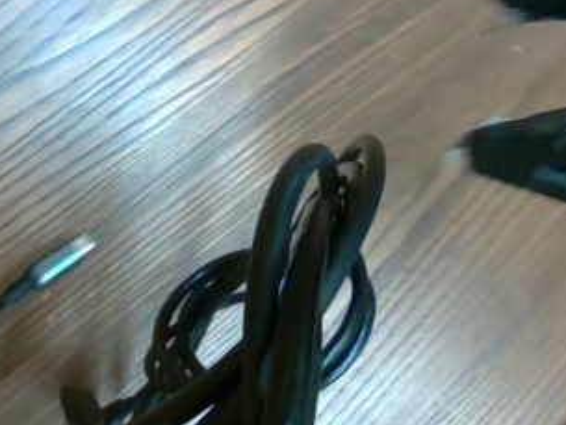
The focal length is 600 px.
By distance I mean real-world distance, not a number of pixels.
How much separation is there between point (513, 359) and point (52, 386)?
0.868ft

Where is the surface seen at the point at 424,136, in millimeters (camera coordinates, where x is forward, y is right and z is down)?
(334, 77, -41)

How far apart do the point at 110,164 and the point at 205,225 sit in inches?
2.08

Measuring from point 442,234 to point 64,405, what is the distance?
0.717 feet

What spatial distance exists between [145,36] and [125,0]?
0.67 inches

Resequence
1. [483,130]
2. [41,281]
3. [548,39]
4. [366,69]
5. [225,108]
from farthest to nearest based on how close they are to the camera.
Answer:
[548,39]
[366,69]
[225,108]
[41,281]
[483,130]

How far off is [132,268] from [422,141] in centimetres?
16.8

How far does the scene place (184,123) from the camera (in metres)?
0.292

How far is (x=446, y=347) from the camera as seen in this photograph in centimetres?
34.8

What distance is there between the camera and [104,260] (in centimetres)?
28.3

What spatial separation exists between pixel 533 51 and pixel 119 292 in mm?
266

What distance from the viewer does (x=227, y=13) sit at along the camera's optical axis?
0.295 m

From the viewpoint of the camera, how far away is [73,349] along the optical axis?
281 millimetres

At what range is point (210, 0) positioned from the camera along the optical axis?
0.292 metres

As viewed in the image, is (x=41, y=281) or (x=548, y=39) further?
(x=548, y=39)

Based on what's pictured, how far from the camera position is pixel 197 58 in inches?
11.49

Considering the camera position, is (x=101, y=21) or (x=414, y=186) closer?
(x=101, y=21)

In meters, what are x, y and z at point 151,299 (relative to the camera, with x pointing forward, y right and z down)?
(0.291, -0.064, 0.043)

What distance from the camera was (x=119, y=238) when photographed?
11.22 inches

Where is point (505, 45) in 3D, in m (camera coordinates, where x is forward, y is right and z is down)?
(0.347, 0.126, -0.094)

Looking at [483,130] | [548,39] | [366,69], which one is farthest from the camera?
[548,39]

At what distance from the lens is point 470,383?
0.355 meters
